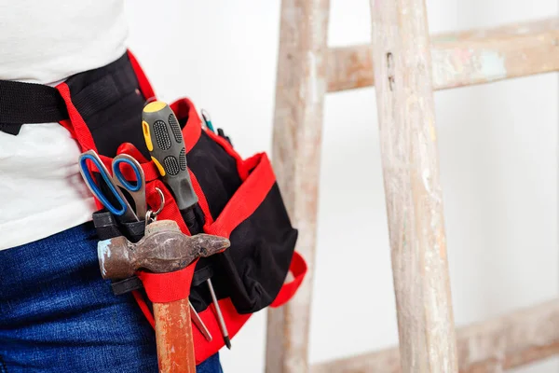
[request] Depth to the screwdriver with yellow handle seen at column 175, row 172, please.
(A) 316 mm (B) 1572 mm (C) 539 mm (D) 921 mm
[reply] (D) 921 mm
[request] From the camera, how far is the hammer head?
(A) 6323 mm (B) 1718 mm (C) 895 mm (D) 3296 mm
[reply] (C) 895 mm
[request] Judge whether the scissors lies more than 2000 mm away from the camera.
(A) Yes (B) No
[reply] (B) No
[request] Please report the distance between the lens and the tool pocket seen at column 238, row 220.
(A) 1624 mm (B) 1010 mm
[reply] (B) 1010 mm
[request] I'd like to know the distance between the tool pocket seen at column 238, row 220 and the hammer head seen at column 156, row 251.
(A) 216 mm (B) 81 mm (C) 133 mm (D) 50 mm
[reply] (C) 133 mm
